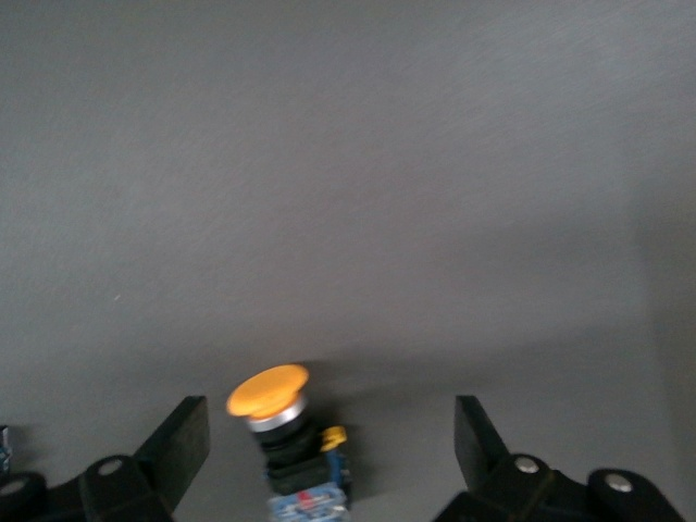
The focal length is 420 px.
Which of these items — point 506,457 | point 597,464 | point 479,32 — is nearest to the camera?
point 506,457

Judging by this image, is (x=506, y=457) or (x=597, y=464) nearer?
(x=506, y=457)

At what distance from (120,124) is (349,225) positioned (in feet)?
0.418

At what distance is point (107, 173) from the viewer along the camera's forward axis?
0.215 m

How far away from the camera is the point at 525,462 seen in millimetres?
104

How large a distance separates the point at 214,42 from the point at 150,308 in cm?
13.9

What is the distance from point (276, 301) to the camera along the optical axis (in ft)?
0.722

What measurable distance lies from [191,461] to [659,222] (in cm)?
23.5

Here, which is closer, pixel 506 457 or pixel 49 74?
pixel 506 457

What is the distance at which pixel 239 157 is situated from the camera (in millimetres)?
212

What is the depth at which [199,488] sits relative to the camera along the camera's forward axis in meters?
0.234

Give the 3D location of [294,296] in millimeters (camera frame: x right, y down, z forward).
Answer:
(-30, 18, 219)

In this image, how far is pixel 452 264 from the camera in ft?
0.704

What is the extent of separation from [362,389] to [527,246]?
11.4 centimetres

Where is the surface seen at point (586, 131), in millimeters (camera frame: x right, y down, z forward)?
(116, -65, 205)

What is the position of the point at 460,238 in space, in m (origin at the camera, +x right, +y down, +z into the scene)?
(0.055, -0.012, 0.213)

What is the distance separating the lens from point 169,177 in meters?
0.214

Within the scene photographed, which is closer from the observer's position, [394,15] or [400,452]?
[394,15]

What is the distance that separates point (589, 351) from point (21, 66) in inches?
12.78

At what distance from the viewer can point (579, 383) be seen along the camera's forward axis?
0.220 meters

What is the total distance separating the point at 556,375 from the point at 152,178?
233 mm

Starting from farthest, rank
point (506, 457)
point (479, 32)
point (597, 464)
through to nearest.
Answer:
point (597, 464) > point (479, 32) > point (506, 457)

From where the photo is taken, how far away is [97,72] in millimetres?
209
